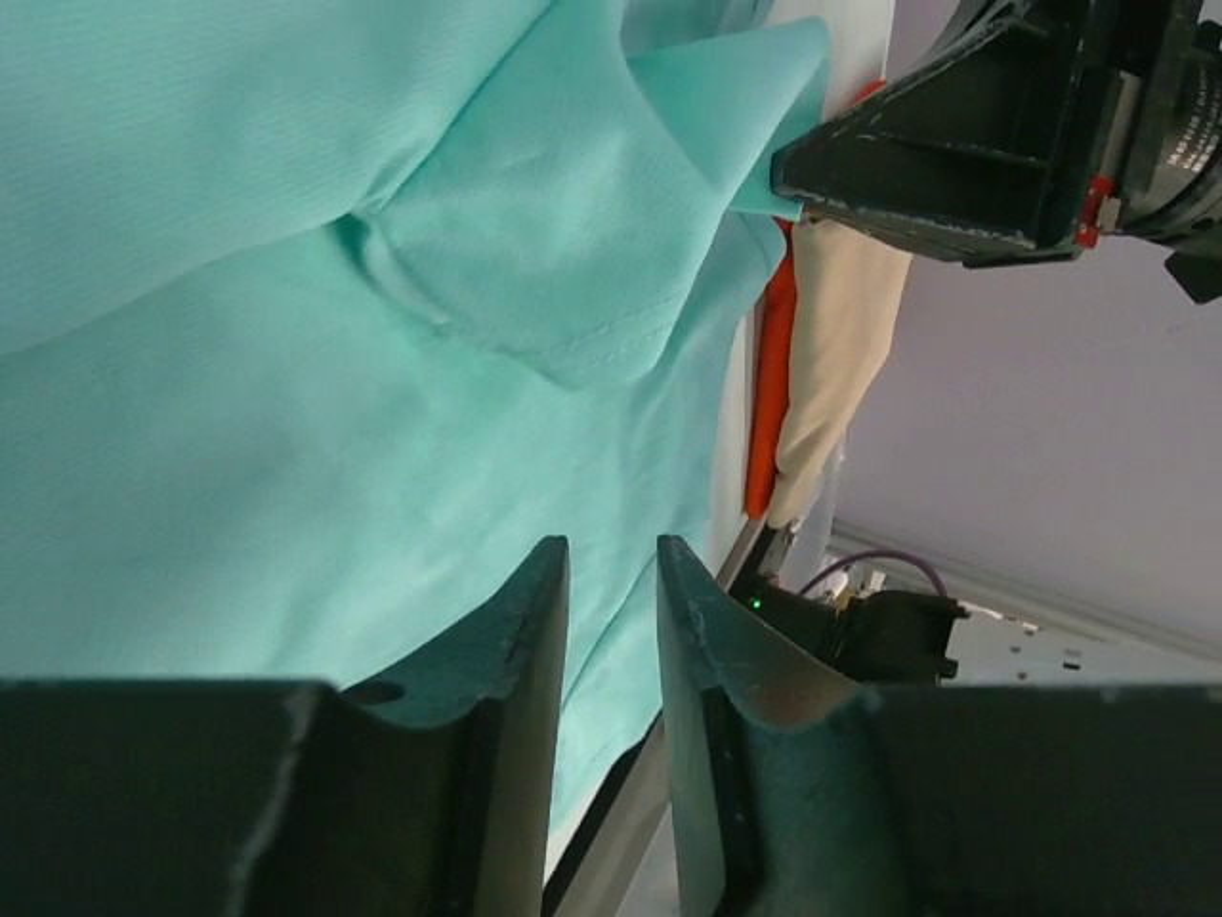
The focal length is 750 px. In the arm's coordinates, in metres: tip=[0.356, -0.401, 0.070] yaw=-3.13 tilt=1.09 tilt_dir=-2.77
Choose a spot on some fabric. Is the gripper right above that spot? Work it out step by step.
Fabric: pixel (379, 285)
Going straight down, the gripper lands at: (398, 473)
Offset right in the picture ≈ 0.002 m
Offset up in the picture ≈ 0.045 m
Picture right, in the arm's axes = (cos(yaw), sin(yaw)) = (cos(-3.13), sin(-3.13)) = (-1.000, -0.012)
Picture up, in the arm's axes = (-sin(yaw), cos(yaw)) = (0.012, -1.000)
Move = offset right × picture right + offset up × picture up = 0.002 × (-1.000, -0.012) + 0.045 × (0.012, -1.000) = (-0.001, -0.045) m
Target = tip + move = (0.356, -0.401) + (-0.001, -0.045) = (0.355, -0.446) m
Distance to move = √((-0.001)² + (-0.045)²) = 0.045 m
Lined up (within 0.02 m)? 0.045 ≥ 0.02, so no
